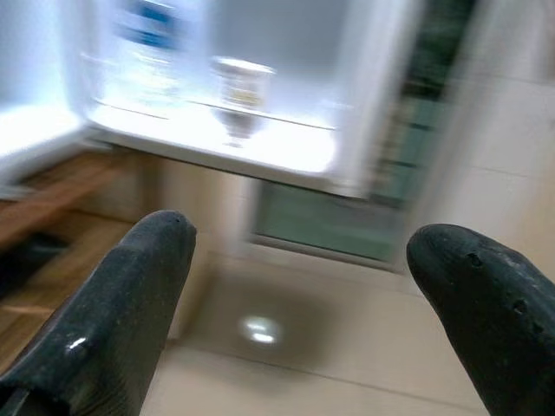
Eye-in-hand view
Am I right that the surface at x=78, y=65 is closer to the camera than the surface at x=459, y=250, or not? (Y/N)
N

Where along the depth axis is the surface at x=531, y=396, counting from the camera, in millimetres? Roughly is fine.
Around 62 millimetres

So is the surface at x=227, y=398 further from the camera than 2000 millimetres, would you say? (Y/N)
N

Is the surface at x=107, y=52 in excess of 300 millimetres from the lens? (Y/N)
Y

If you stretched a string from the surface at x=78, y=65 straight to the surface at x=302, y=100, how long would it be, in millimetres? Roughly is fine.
Around 291 millimetres

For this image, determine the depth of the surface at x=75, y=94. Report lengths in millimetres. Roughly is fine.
Around 455 millimetres

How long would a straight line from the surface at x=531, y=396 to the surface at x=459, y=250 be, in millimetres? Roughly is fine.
Around 29 millimetres

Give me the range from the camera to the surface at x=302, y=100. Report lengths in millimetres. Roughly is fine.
Around 446 millimetres

